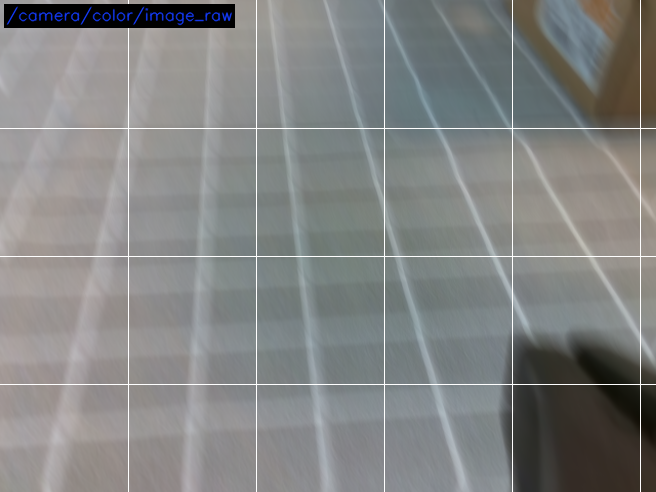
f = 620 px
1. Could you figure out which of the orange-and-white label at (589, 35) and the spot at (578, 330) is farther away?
In this photo, of the orange-and-white label at (589, 35) and the spot at (578, 330), the more distant one is the orange-and-white label at (589, 35).
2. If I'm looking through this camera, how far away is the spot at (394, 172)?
The distance between the lens and the spot at (394, 172) is 36.8 cm.
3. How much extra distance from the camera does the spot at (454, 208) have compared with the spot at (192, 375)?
The spot at (454, 208) sits deeper in the scene than the spot at (192, 375), by 8.5 cm.
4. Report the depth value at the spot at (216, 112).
The camera sees the spot at (216, 112) at a depth of 41.5 cm.
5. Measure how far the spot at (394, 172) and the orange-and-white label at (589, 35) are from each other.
The orange-and-white label at (589, 35) lies at a distance from the spot at (394, 172) of about 17.2 cm.
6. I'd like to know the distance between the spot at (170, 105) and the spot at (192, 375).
A straight line from the spot at (170, 105) to the spot at (192, 375) would be 22.8 cm long.
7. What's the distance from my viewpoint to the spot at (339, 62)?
The z-distance from the camera to the spot at (339, 62) is 47.4 cm.
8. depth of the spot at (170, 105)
By my estimate, the spot at (170, 105) is 42.1 cm from the camera.
